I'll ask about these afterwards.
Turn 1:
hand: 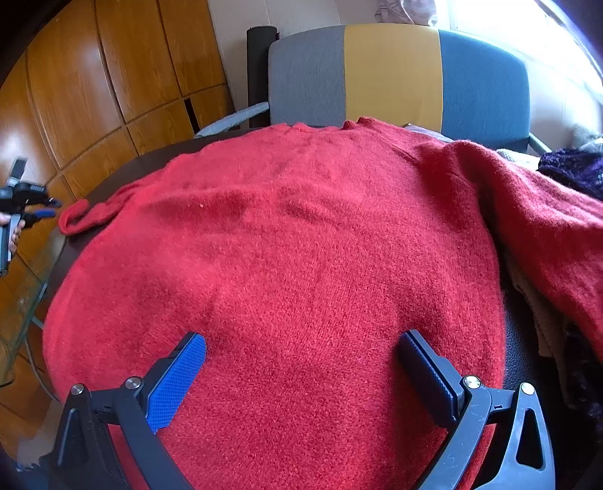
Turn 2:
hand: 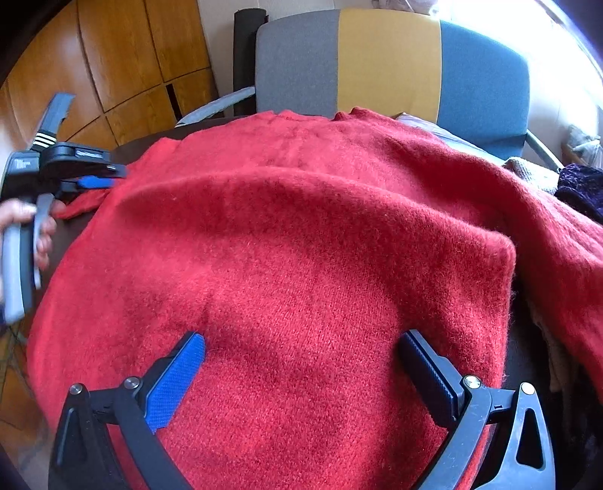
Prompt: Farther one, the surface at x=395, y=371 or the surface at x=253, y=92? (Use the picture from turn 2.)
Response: The surface at x=253, y=92.

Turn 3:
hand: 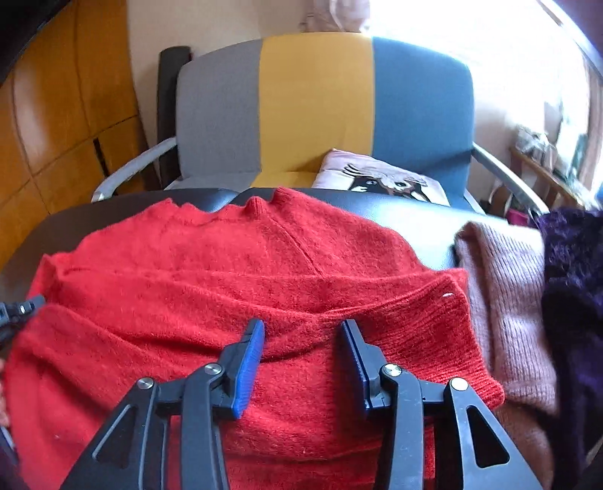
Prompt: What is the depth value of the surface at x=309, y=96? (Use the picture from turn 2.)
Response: 29.9 inches.

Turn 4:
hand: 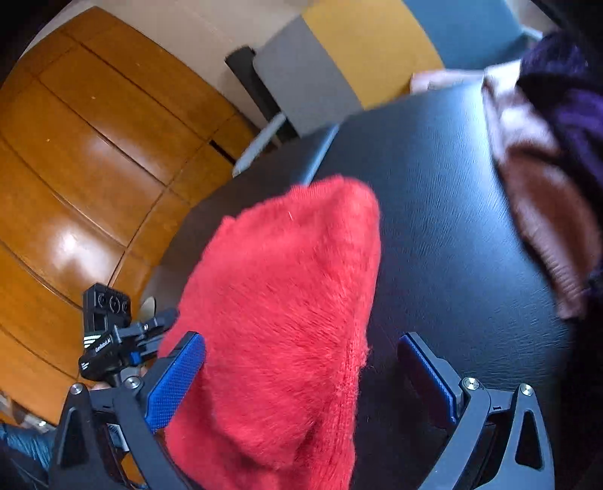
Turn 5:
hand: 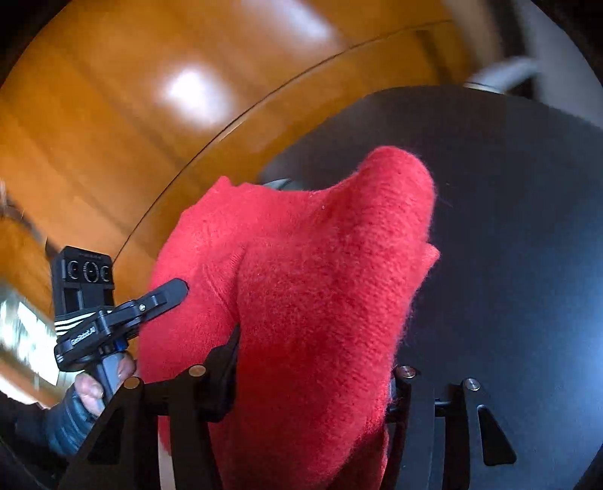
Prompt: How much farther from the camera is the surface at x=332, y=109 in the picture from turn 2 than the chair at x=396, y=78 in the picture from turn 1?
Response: 6.7 inches.

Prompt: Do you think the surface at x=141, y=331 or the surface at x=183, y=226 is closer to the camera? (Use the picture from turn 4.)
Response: The surface at x=141, y=331.

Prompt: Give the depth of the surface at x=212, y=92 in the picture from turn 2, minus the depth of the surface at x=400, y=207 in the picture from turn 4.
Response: 37.0 inches.

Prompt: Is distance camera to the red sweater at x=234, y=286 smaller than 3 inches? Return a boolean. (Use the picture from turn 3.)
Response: False

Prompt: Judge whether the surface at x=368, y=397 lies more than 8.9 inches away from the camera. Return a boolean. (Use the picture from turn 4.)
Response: False

